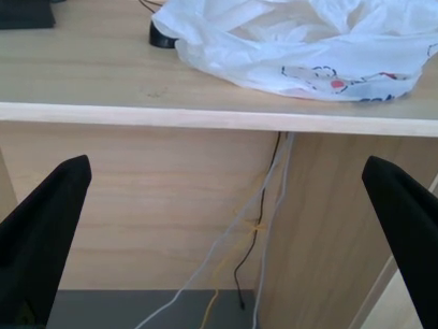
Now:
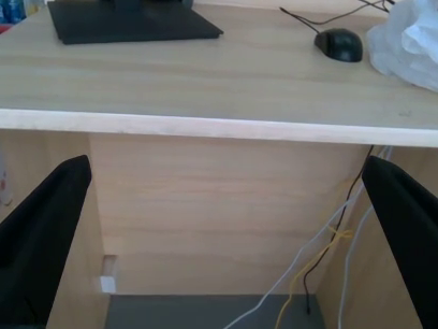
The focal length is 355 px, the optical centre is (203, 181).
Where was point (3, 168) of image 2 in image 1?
out of view
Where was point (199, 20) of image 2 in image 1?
[42, 11]
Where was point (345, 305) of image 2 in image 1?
[267, 300]
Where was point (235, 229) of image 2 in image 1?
[156, 221]
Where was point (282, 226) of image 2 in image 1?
[203, 219]
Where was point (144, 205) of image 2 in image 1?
hidden
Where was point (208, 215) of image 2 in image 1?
[126, 207]
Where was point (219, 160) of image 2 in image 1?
[125, 152]
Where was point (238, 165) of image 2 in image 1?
[145, 157]
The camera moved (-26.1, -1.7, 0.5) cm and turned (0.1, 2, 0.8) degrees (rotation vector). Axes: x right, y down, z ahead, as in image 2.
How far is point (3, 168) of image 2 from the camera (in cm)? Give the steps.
Match in image 1: out of view, so can't triangulate
Estimated depth ≈ 44.3 cm
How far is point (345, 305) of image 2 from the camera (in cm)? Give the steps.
Match in image 1: (267, 300)
Lens distortion: small
Corrected for the turn = (267, 300) rotated by (-0.1, -2, -0.8) degrees = (256, 299)
Disparity in x = 256 − 345 = -89 px
Pixels from centre = 256 − 203 = 53 px
Depth = (focal length × move right − pixels from centre × move ahead) ÷ disparity = (355 × (-26.1) − 53 × 0.5) ÷ (-89) = (-9265.5 − 26.5) ÷ (-89) = -9292 ÷ (-89) = 104.4 cm
